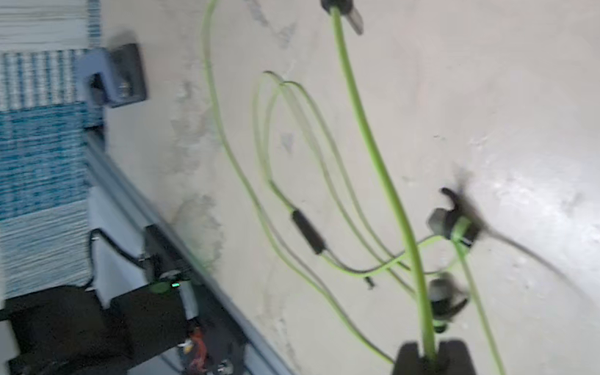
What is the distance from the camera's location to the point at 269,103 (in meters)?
0.38

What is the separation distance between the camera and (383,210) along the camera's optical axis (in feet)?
0.99

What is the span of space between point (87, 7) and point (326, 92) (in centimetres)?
50.4

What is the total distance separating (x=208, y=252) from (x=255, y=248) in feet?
0.30

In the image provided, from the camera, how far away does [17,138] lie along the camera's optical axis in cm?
74.6

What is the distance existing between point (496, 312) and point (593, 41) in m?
0.14

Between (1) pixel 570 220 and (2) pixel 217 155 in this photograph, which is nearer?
(1) pixel 570 220

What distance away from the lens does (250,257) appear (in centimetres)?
45.7

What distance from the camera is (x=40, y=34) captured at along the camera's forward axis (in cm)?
69.6

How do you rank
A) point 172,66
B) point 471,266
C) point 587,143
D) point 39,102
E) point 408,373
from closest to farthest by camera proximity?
point 408,373 < point 587,143 < point 471,266 < point 172,66 < point 39,102

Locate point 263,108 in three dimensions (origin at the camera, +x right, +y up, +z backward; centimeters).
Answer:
(-2.5, 5.7, -38.9)

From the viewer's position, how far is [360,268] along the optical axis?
33.6 centimetres

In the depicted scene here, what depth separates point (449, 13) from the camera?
0.23 meters

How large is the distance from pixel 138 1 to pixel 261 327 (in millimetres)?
323

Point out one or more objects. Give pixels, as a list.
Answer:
- yellow-green earphone cable [376, 160]

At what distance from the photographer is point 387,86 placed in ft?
0.90

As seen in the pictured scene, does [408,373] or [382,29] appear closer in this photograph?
[408,373]

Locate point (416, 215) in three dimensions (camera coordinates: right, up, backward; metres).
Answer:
(0.067, -0.015, -0.280)
